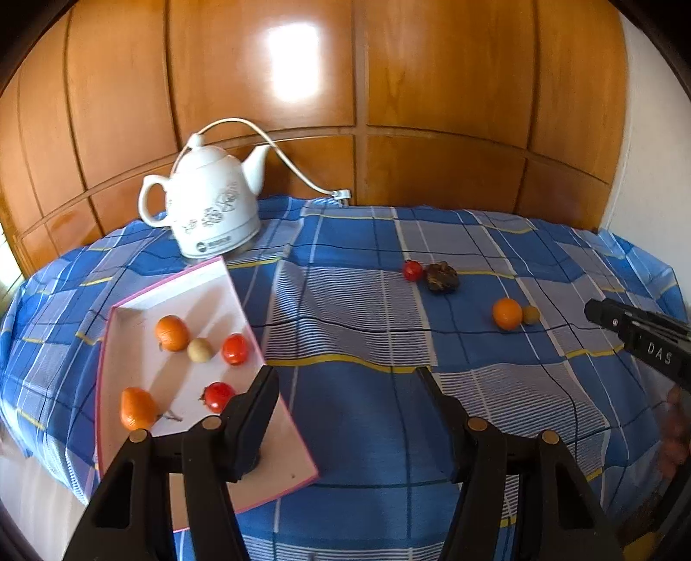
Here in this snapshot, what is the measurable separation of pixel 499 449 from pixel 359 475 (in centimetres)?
13.6

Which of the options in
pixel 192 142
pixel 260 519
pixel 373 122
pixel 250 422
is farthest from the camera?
pixel 373 122

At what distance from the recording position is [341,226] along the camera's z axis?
435 millimetres

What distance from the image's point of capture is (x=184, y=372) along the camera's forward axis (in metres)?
0.23

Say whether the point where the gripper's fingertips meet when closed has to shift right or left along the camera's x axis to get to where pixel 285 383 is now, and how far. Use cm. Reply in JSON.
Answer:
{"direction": "left", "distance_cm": 5.0}

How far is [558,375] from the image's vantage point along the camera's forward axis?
0.21 m

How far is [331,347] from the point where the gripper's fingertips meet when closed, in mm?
106

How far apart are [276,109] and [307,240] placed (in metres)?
0.28

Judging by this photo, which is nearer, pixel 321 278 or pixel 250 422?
pixel 250 422

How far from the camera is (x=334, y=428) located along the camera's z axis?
0.19m

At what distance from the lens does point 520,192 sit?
48.8cm

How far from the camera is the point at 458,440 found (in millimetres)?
68

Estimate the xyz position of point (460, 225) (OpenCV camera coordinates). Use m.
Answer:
(0.220, -0.142, 0.451)

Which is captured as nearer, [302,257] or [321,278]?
[321,278]

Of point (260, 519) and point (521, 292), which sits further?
point (521, 292)

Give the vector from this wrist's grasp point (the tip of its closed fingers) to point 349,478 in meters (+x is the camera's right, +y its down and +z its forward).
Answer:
(0.005, 0.093, 0.030)

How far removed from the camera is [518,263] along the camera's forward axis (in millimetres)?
365

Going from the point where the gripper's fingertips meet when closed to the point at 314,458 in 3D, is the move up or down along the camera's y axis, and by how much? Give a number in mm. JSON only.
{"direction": "down", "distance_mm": 83}

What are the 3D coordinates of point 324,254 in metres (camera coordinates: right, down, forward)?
(-0.025, -0.065, 0.369)

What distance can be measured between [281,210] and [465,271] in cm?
36.1

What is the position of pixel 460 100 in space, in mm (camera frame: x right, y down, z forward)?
(228, -390, 368)

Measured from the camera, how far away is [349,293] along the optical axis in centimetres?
31.3

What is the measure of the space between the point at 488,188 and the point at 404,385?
0.50 metres

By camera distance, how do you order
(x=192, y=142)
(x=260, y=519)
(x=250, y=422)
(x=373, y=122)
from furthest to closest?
1. (x=373, y=122)
2. (x=192, y=142)
3. (x=260, y=519)
4. (x=250, y=422)

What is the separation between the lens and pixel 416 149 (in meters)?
0.45

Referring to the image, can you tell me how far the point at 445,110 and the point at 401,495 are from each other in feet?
1.90

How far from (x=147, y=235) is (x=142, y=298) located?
0.30 meters
